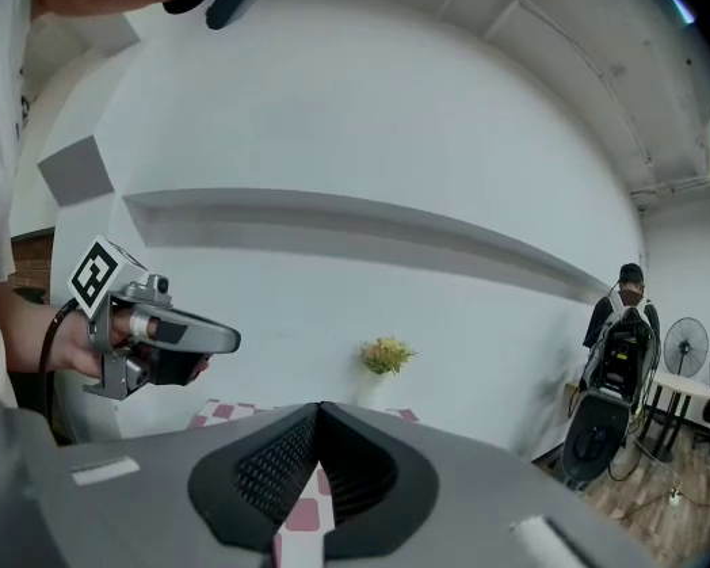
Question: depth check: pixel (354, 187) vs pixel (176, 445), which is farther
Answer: pixel (354, 187)

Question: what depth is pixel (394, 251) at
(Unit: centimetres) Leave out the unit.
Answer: 77.7

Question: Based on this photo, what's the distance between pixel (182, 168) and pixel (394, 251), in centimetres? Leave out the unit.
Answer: 78.1

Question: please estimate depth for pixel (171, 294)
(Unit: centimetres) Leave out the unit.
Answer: 58.8

